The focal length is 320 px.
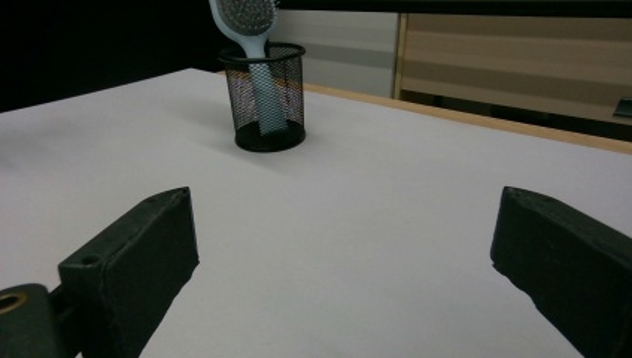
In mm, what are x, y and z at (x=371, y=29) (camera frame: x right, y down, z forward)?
(257, -676, 1448)

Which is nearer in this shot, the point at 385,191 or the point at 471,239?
the point at 471,239

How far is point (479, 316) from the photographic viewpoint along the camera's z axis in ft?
0.586

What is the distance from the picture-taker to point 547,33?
1.110 meters

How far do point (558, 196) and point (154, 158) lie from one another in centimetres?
38.9

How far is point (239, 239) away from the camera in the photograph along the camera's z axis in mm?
237

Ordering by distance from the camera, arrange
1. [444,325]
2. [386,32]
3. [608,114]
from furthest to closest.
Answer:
[386,32] → [608,114] → [444,325]

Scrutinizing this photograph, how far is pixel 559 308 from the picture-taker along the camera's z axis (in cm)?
7.3

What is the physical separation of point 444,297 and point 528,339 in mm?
44

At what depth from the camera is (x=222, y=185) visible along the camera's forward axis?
29.9 centimetres

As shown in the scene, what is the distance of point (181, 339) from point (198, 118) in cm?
33.7

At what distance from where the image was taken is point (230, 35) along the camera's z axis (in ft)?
1.155

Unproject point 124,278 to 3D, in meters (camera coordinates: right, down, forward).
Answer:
(-0.036, 0.019, 0.061)

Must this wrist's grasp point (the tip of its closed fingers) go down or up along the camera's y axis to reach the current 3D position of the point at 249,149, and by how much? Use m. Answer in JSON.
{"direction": "up", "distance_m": 0.041}

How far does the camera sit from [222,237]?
0.781 ft

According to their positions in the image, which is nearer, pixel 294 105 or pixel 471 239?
pixel 471 239

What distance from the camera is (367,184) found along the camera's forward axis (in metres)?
0.295

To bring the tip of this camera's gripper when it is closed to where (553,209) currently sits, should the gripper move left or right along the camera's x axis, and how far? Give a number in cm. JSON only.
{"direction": "right", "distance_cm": 5.0}

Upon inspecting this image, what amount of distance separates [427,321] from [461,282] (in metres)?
0.039

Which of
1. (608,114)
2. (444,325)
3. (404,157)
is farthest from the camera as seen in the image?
(608,114)

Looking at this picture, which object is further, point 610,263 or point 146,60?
point 146,60

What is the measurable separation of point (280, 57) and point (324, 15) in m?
1.424

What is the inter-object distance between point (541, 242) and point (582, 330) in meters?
0.019

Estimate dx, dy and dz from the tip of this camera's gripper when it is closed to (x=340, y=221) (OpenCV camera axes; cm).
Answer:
(1.1, 2.4, 13.9)

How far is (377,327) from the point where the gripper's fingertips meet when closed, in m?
0.098

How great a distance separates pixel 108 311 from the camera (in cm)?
5.8

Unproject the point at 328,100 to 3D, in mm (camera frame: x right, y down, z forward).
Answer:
(22, -122, 499)
